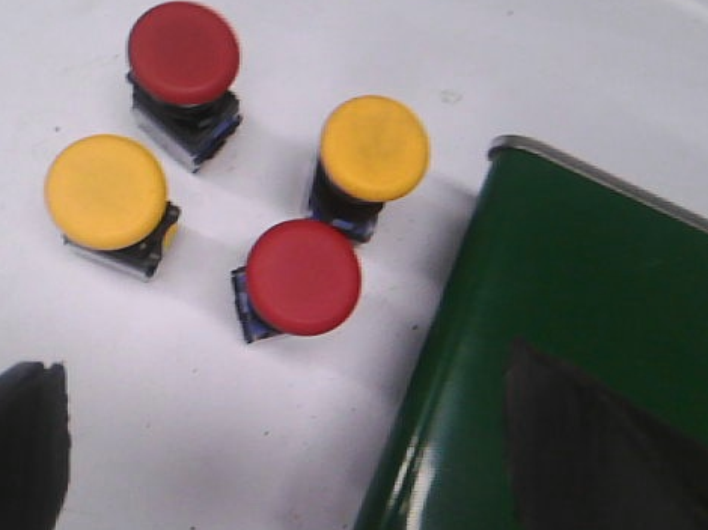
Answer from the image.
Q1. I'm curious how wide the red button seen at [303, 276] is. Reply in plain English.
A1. Just about 3.7 cm.

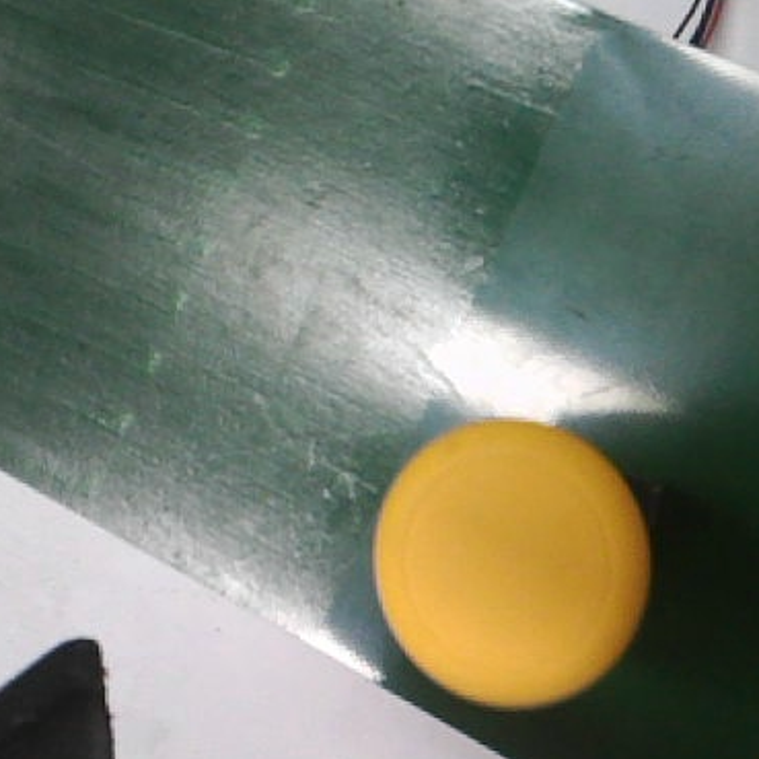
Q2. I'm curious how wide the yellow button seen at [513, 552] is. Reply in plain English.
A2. Just about 3.7 cm.

